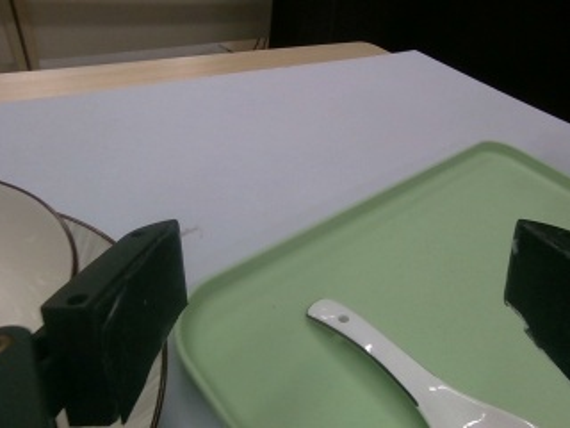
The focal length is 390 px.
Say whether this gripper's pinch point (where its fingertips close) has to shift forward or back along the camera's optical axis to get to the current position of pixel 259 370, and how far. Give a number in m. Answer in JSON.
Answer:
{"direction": "forward", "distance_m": 0.062}

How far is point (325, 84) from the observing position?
449 millimetres

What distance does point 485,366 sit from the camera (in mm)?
196

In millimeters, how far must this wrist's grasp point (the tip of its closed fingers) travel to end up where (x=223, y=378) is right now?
96

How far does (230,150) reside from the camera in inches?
12.17

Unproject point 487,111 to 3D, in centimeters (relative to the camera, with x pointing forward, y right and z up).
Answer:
(48.5, 26.2, 13.3)

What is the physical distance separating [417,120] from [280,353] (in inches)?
12.96

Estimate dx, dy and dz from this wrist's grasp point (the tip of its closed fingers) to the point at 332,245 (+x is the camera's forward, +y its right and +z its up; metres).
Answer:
(0.132, 0.014, -0.012)

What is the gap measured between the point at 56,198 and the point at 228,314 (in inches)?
5.18

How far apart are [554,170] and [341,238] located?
0.842ft

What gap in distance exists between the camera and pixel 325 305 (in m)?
0.202

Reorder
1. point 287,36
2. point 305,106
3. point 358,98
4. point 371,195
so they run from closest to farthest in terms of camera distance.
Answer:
1. point 371,195
2. point 305,106
3. point 358,98
4. point 287,36

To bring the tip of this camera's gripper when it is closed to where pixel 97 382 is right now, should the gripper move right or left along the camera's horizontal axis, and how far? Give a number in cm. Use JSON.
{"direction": "left", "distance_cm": 4.6}

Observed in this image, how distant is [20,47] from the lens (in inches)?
47.33

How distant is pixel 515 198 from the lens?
329mm

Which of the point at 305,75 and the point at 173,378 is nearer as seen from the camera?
the point at 173,378

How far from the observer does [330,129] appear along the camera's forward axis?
367 millimetres

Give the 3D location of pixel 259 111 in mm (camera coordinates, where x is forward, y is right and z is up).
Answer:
(368, -24, 97)

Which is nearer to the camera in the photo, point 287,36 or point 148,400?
point 148,400

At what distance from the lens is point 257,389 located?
0.169 m

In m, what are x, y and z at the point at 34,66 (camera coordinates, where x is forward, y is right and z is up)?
(1.265, -0.792, 0.467)

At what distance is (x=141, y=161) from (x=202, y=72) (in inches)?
9.04

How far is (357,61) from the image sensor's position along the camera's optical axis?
0.536 metres

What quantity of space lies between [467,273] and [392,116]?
22.2 cm

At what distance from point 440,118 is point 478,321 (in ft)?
0.944

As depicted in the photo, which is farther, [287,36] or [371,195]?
[287,36]

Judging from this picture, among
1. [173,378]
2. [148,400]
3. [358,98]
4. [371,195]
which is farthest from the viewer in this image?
[358,98]
